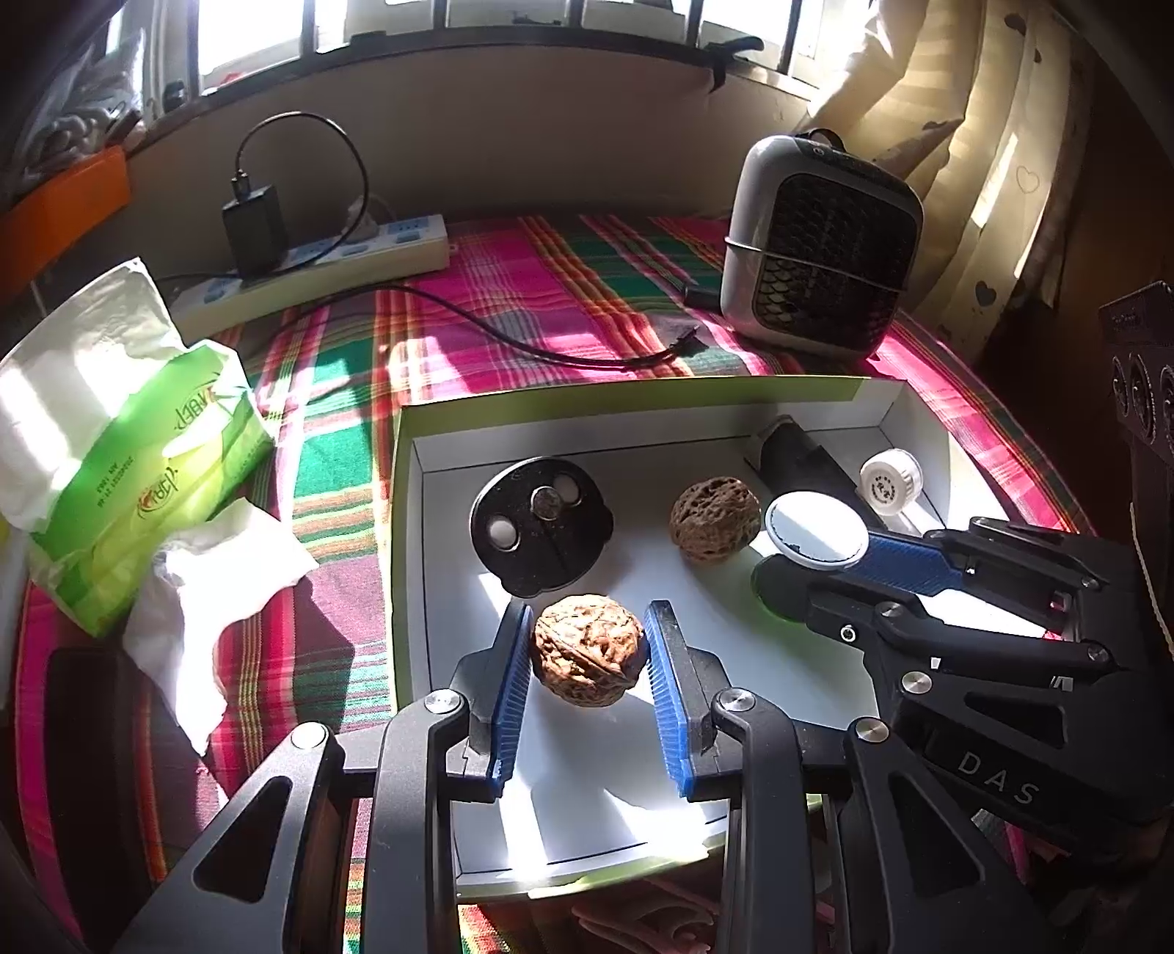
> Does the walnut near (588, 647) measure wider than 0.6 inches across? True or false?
true
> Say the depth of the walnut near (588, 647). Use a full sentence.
Seen from the camera, the walnut near (588, 647) lies at a depth of 10.3 centimetres.
